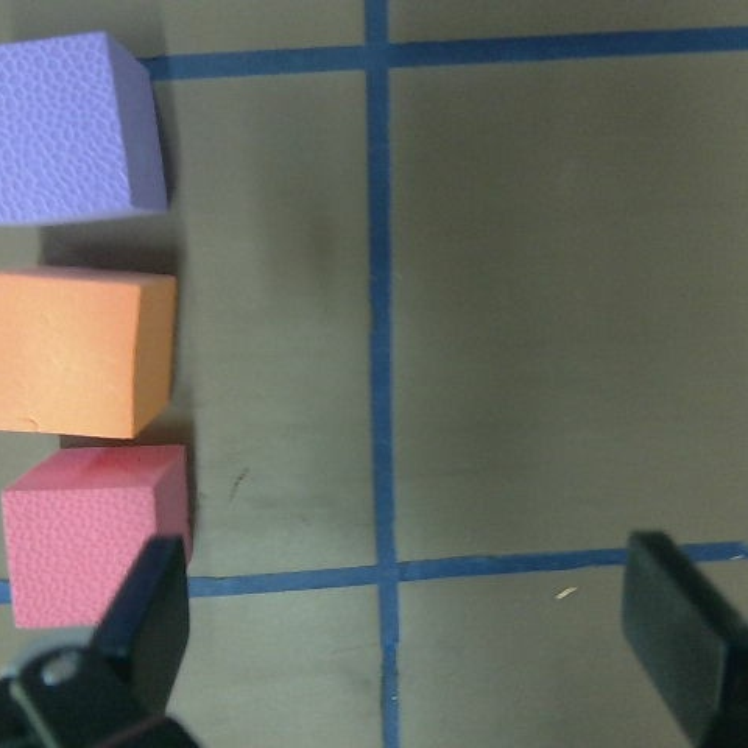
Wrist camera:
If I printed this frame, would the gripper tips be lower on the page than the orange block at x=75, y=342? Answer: Yes.
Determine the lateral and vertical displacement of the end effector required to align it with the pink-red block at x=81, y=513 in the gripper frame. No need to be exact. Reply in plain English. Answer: The gripper should go 122 mm to the left and 44 mm down.
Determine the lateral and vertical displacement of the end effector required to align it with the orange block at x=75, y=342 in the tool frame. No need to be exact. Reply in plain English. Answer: The sideways and vertical offset from the gripper's axis to the orange block at x=75, y=342 is 116 mm to the left and 26 mm up.
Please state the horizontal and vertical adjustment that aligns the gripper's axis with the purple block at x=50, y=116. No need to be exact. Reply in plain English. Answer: The in-plane displacement from the gripper axis to the purple block at x=50, y=116 amounts to 118 mm to the left and 105 mm up.
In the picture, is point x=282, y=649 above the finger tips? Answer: No.
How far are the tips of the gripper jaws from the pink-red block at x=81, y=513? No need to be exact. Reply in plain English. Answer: Something like 177 mm.
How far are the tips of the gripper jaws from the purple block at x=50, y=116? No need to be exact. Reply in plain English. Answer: Something like 195 mm.
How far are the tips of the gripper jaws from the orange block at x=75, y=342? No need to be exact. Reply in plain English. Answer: Something like 166 mm.
